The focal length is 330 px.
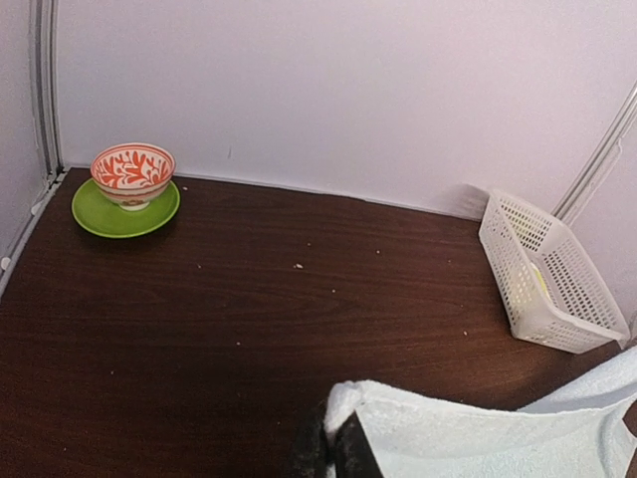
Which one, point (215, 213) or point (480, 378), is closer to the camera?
point (480, 378)

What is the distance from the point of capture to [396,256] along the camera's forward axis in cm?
51.4

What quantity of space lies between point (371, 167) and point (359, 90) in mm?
152

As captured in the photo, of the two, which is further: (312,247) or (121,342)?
(312,247)

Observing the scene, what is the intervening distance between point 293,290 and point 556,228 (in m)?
0.630

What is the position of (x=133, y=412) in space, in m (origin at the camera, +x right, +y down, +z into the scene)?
(-0.167, 0.141, 0.233)

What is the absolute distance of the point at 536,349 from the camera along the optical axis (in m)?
0.460

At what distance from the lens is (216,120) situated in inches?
18.52

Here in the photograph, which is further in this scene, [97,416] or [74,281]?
[74,281]

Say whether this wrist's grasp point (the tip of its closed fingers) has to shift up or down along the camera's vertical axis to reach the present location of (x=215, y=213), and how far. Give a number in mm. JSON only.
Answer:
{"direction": "up", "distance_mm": 103}

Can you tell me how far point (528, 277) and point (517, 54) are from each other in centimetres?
39.7

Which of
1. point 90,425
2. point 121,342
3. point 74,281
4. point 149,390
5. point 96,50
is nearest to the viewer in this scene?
point 90,425

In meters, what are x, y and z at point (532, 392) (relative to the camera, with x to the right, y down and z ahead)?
(0.297, 0.207, 0.389)

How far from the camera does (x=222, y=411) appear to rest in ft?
0.869

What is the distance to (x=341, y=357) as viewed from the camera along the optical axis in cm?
35.0

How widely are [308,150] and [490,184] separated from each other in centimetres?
42.3

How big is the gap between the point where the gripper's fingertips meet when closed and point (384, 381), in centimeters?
27.3

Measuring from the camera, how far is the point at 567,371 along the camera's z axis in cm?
44.2

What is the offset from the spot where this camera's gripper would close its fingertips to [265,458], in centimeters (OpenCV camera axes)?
(-5.4, 12.7, 15.3)

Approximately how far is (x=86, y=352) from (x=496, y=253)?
62.6 cm

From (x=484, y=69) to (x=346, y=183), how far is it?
33.1 cm

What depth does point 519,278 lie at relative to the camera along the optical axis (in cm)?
46.1

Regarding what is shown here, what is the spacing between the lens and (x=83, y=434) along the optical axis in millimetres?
199

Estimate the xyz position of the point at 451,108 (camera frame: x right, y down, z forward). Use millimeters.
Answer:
(221, -251, 532)

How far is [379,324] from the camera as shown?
15.88 inches

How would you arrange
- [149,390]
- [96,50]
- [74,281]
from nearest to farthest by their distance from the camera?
[149,390], [74,281], [96,50]

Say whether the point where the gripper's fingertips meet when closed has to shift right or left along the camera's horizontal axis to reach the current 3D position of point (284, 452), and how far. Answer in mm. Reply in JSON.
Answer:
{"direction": "left", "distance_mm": 39}
